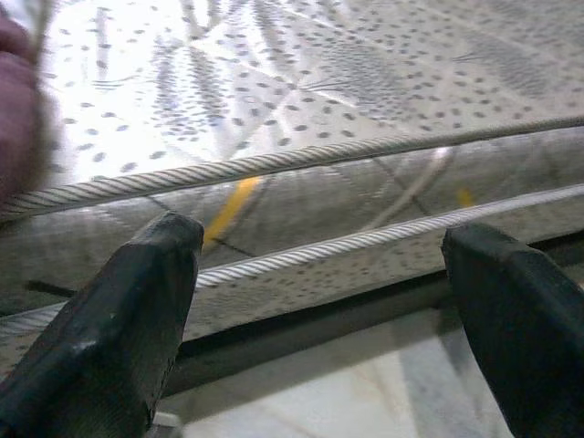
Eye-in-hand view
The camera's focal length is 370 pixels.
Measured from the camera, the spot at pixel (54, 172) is 205 mm away.
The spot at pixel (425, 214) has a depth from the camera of 298 mm.
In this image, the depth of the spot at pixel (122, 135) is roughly 228 mm.
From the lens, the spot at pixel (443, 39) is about 360 mm away.
